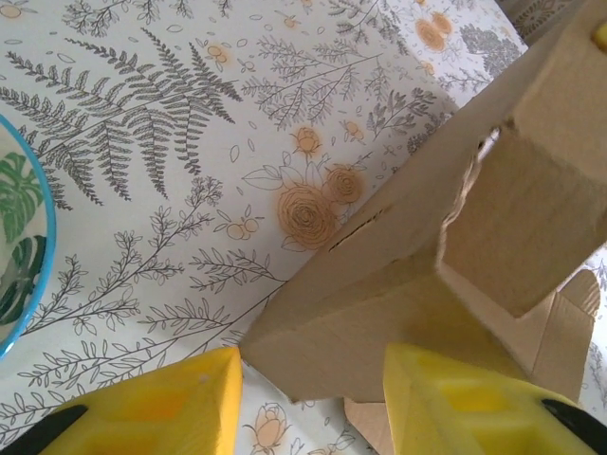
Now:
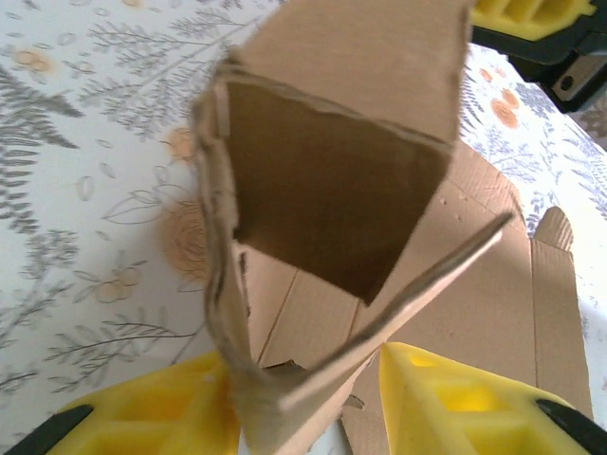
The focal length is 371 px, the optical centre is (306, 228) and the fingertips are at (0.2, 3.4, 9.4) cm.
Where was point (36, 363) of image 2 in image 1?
[184, 264]
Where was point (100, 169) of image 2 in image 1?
[246, 142]
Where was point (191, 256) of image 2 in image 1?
[294, 224]
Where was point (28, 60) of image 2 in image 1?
[215, 53]
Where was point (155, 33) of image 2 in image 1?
[301, 51]
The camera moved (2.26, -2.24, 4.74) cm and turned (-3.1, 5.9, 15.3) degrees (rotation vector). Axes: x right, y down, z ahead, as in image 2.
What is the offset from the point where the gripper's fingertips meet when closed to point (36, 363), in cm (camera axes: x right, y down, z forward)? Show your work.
Match in image 1: (184, 264)
Lens distortion: small
With the camera's turn undone = (184, 264) rotated by (3.1, -5.9, -15.3) degrees = (153, 282)
Shift in x = 153 − 36 = 117 px
Pixels from centre = 153 − 306 = -153 px
Depth = (focal length × move right − pixels from centre × move ahead) / shift = (371 × 2.26 − (-153) × 4.74) / 117 = (838.46 − (-725.22)) / 117 = 1563.68 / 117 = 13.4 cm
Right of the camera = (x − centre x) × depth / focal length = (36 − 306) × 13.4 / 371 = -9.8 cm
Down from the camera = (y − centre y) × depth / focal length = (363 − 228) × 13.4 / 371 = 4.9 cm
From the fingertips = (right, down, depth) − fingertips = (-9.8, 4.9, 13.4) − (0.2, 3.4, 9.4) = (-10.0, 1.5, 4.0) cm
If I closed now, would that point be between the fingertips? no
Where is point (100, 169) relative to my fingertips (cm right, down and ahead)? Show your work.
Match in image 1: (246, 142)
Lens distortion: small
With the camera's turn undone = (246, 142) rotated by (3.1, -5.9, -15.3) degrees = (181, 143)
Shift in x = 181 − 100 = 81 px
Pixels from centre = 181 − 306 = -125 px
Depth = (focal length × move right − pixels from centre × move ahead) / shift = (371 × 2.26 − (-125) × 4.74) / 81 = (838.46 − (-592.5)) / 81 = 1430.96 / 81 = 17.7 cm
Right of the camera ≈ -10.0 cm
Down from the camera ≈ -2.8 cm
From the fingertips = (right, down, depth) − fingertips = (-10.0, -2.8, 17.7) − (0.2, 3.4, 9.4) = (-10.2, -6.2, 8.3) cm
If I closed now, would that point be between the fingertips? no
